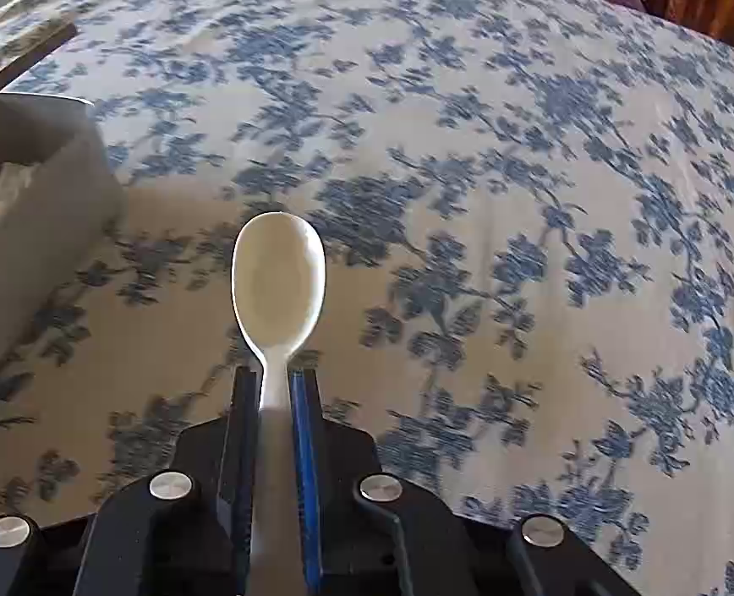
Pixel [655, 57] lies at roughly 40.6cm from the camera.
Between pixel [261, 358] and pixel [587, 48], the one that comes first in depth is pixel [261, 358].
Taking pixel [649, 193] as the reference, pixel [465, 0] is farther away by 17.6cm.
